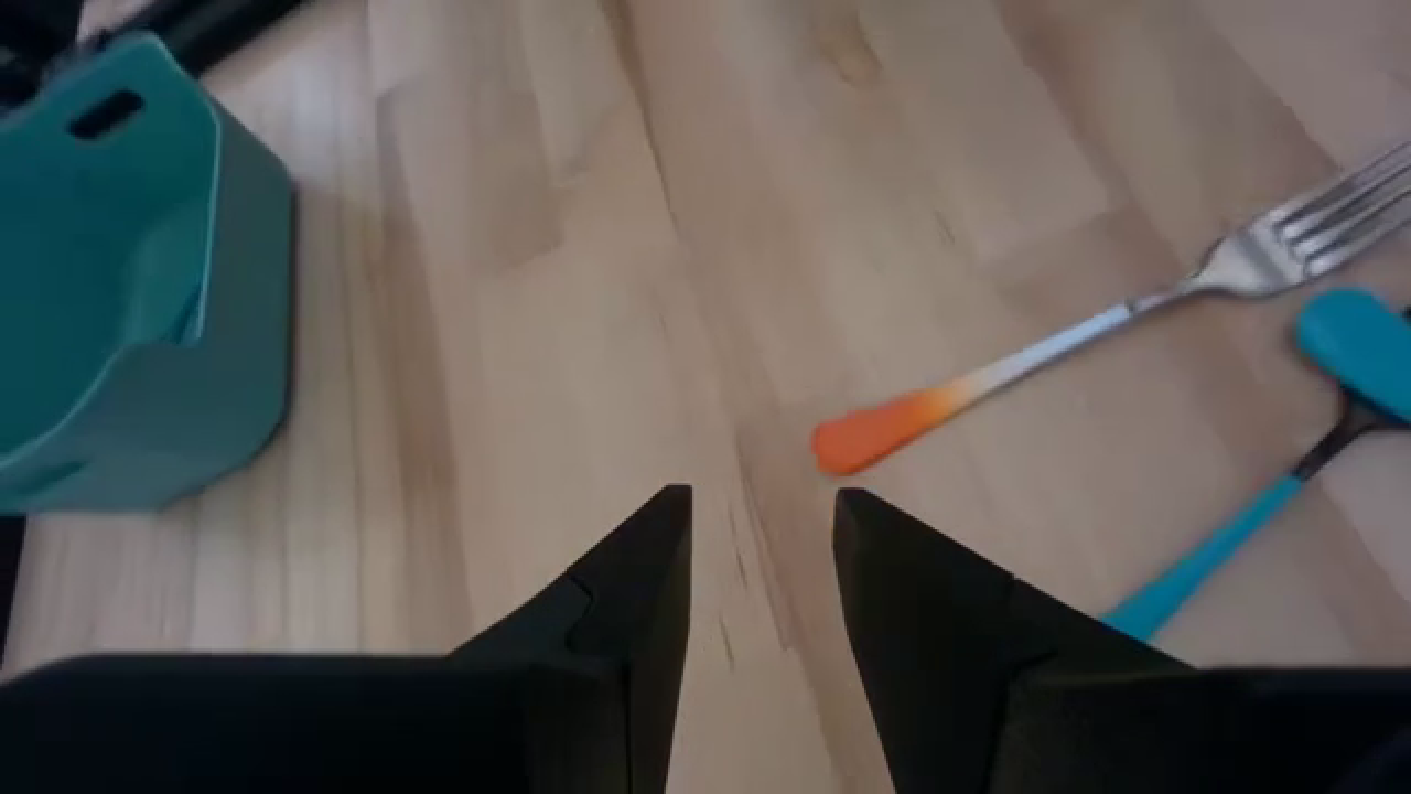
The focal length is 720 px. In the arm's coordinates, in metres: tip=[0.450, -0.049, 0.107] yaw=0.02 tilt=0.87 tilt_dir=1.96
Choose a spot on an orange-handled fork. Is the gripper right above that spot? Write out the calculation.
Orange-handled fork: at (1301, 241)
Going straight down, the gripper lands at: (900, 624)
Error right in the picture ≈ 0.118 m
Error up in the picture ≈ 0.090 m
Picture right, in the arm's axes = (cos(yaw), sin(yaw)) = (cos(0.02), sin(0.02)) = (1.000, 0.020)
Picture up, in the arm's axes = (-sin(yaw), cos(yaw)) = (-0.020, 1.000)
Move = error right · picture right + error up · picture up = 0.118 · (1.000, 0.020) + 0.090 · (-0.020, 1.000) = (0.116, 0.092) m
Goal = tip + move = (0.450, -0.049) + (0.116, 0.092) = (0.566, 0.043) m
Distance to move = √(0.116² + 0.092²) = 0.148 m
Lined up (within 0.02 m)? 0.148 ≥ 0.02, so no
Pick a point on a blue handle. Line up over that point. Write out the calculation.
Blue handle: at (1149, 607)
Going straight down, the gripper lands at: (900, 624)
Error right in the picture ≈ 0.061 m
Error up in the picture ≈ 0.000 m
Picture right, in the arm's axes = (cos(yaw), sin(yaw)) = (cos(0.02), sin(0.02)) = (1.000, 0.020)
Picture up, in the arm's axes = (-sin(yaw), cos(yaw)) = (-0.020, 1.000)
Move = error right · picture right + error up · picture up = 0.061 · (1.000, 0.020) + 0.000 · (-0.020, 1.000) = (0.061, 0.001) m
Goal = tip + move = (0.450, -0.049) + (0.061, 0.001) = (0.511, -0.048) m
Distance to move = √(0.061² + 0.001²) = 0.061 m
Lined up before the move (within 0.02 m)? 0.061 ≥ 0.02, so no
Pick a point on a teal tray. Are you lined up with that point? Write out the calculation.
Teal tray: at (144, 186)
Going straight down, the gripper lands at: (900, 624)
Error right in the picture ≈ -0.363 m
Error up in the picture ≈ 0.241 m
Picture right, in the arm's axes = (cos(yaw), sin(yaw)) = (cos(0.02), sin(0.02)) = (1.000, 0.020)
Picture up, in the arm's axes = (-sin(yaw), cos(yaw)) = (-0.020, 1.000)
Move = error right · picture right + error up · picture up = -0.363 · (1.000, 0.020) + 0.241 · (-0.020, 1.000) = (-0.368, 0.234) m
Goal = tip + move = (0.450, -0.049) + (-0.368, 0.234) = (0.082, 0.185) m
Distance to move = √((-0.368)² + 0.234²) = 0.436 m
Lined up (within 0.02 m)? 0.436 ≥ 0.02, so no
